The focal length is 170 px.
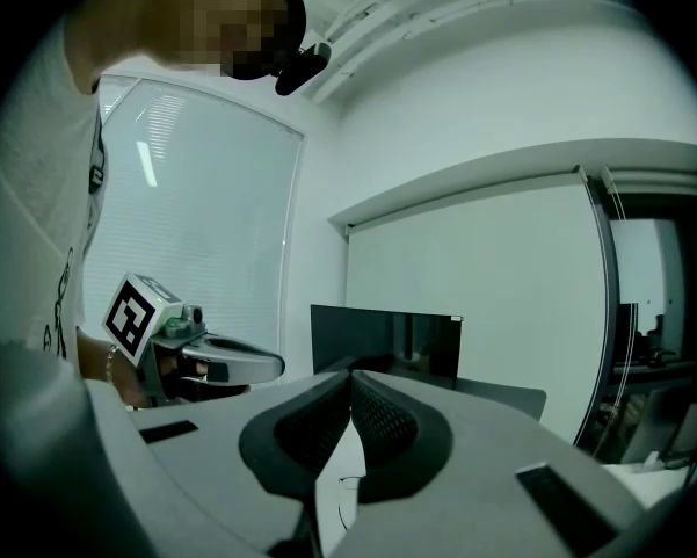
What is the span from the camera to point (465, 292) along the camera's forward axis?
64.7cm

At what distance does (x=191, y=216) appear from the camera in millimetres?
673

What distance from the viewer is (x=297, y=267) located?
3.332 ft

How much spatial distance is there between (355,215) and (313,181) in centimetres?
38.8

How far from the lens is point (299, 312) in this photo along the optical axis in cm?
100.2

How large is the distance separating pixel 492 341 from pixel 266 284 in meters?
1.09

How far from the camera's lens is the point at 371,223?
1.06m

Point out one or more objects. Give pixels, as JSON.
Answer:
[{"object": "glasses", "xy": [348, 483]}]

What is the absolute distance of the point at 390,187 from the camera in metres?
0.81

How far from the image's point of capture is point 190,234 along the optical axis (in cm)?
67.3

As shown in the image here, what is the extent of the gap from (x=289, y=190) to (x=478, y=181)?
103.3 cm

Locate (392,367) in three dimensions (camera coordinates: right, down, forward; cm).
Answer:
(13.9, 27.8, 51.2)

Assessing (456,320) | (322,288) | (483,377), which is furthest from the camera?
(322,288)

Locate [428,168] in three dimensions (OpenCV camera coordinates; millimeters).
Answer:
(355, -492, 673)

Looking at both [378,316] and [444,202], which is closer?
[378,316]

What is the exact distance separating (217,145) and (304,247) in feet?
2.65

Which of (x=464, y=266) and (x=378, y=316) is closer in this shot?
(x=378, y=316)

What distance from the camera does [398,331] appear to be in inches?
19.90
